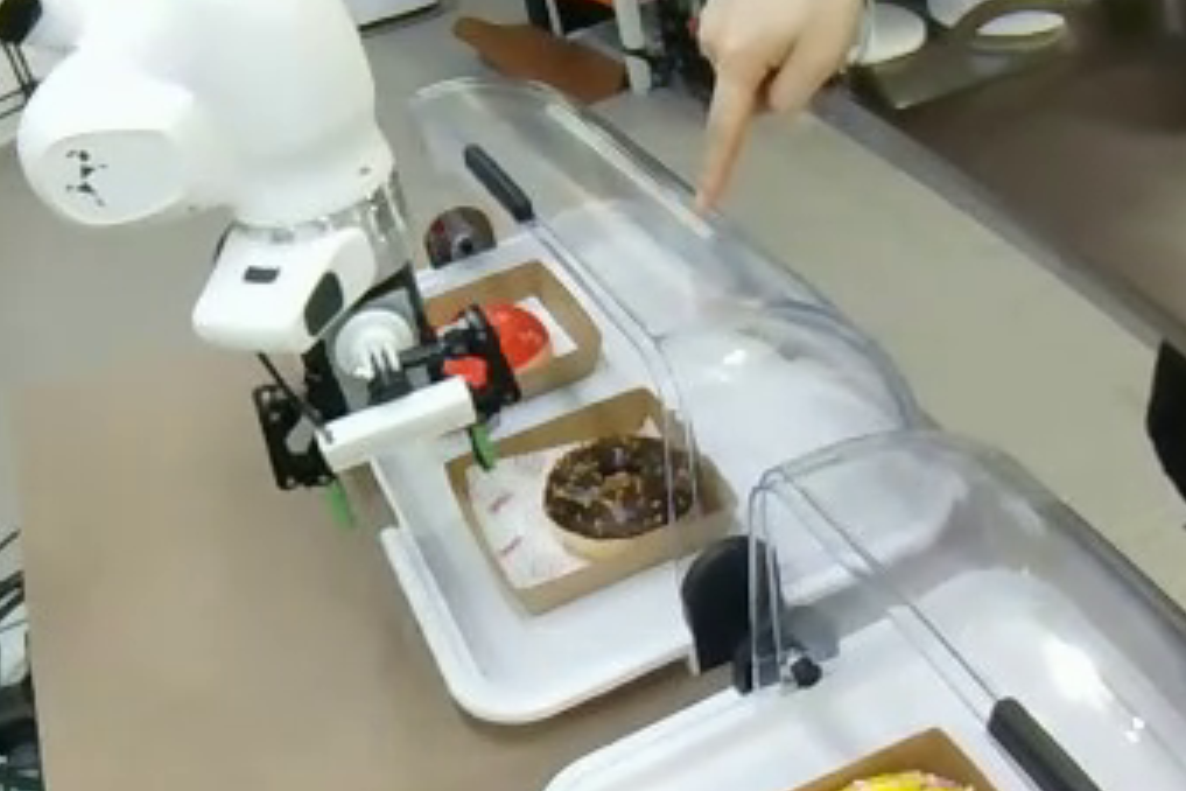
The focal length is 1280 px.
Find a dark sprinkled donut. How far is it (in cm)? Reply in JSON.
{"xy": [620, 484], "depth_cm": 76.3}
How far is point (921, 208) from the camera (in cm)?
244.4
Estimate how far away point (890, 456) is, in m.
0.62
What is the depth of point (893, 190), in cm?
251.1
